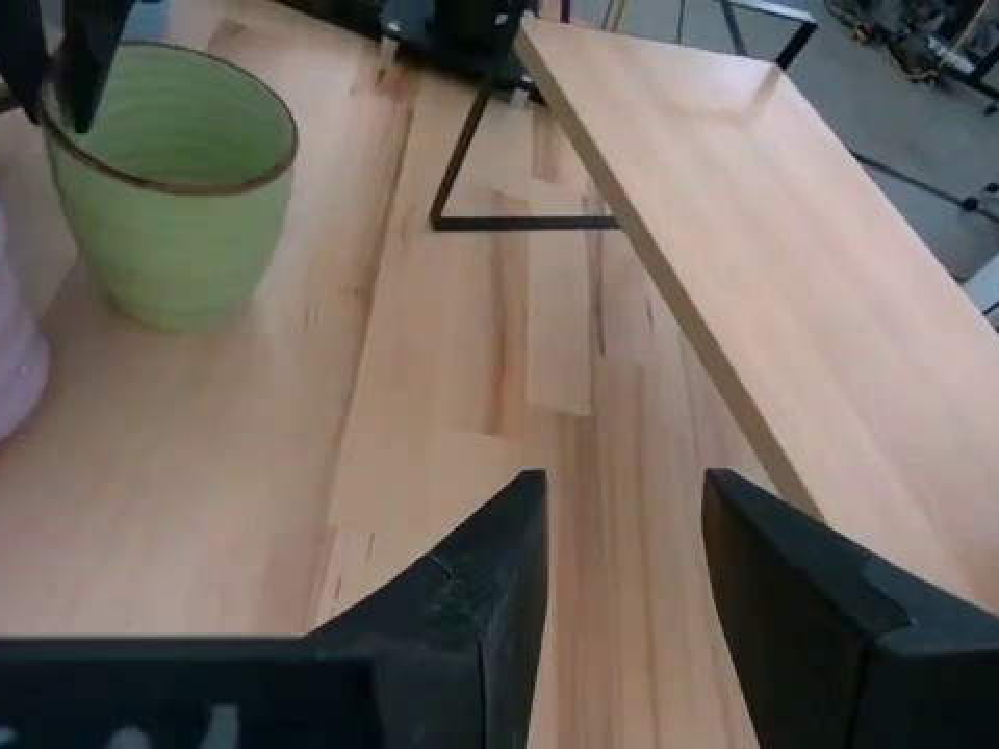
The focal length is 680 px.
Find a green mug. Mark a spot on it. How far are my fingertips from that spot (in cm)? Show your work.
Where the fingertips would meet: pixel (636, 494), depth: about 10.9 cm
Green mug: pixel (173, 207), depth: about 24.8 cm
Forward = object depth - fingertip depth = 24.8 - 10.9 = 13.9 cm
Right of the fingertips: about -15.8 cm
Down from the fingertips: about -8.3 cm
Total distance = sqrt(forward^2 + right^2 + down^2) = sqrt(13.9^2 + (-15.8)^2 + (-8.3)^2) = 22.6 cm
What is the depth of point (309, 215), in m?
0.397
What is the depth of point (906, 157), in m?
3.110
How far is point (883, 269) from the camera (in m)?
0.342
